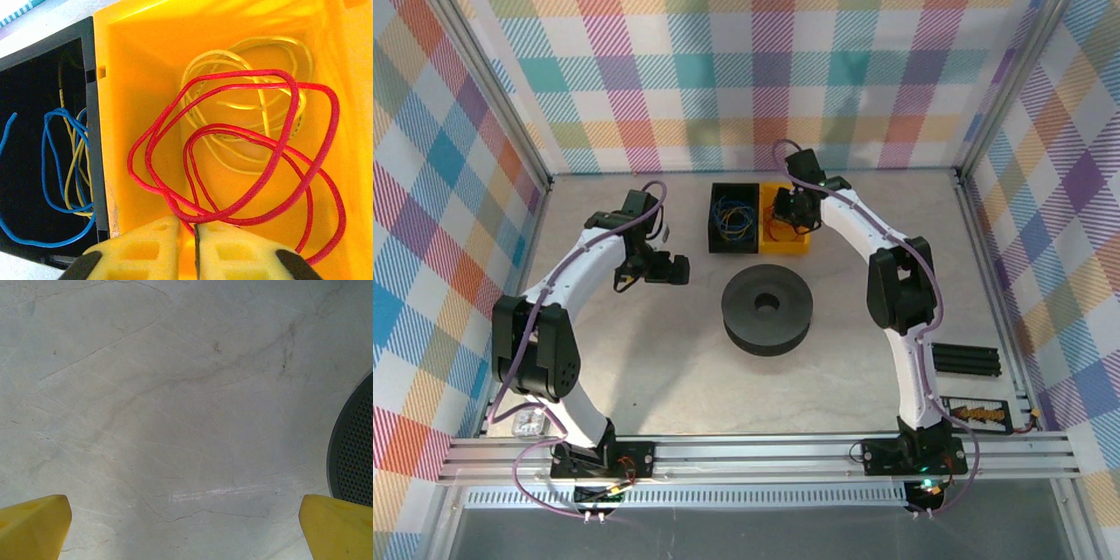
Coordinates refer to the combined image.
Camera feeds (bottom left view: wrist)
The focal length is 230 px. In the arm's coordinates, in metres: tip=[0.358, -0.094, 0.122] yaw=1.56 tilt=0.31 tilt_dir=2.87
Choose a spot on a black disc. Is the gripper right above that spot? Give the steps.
Black disc: pixel (355, 448)
Where the gripper would land: (174, 443)
Offset right in the image ≈ 0.160 m
Offset up in the image ≈ -0.008 m
Image right, in the arm's axes = (cos(yaw), sin(yaw)) = (cos(1.56), sin(1.56)) = (0.011, 1.000)
Image up, in the arm's axes = (-sin(yaw), cos(yaw)) = (-1.000, 0.011)
Move = offset right × image right + offset up × image up = 0.160 × (0.011, 1.000) + (-0.008) × (-1.000, 0.011) = (0.010, 0.160) m
New position = tip + move = (0.358, -0.094) + (0.010, 0.160) = (0.368, 0.066) m
Distance to move = √(0.010² + 0.160²) = 0.160 m
Lined up (within 0.02 m)? 0.160 ≥ 0.02, so no
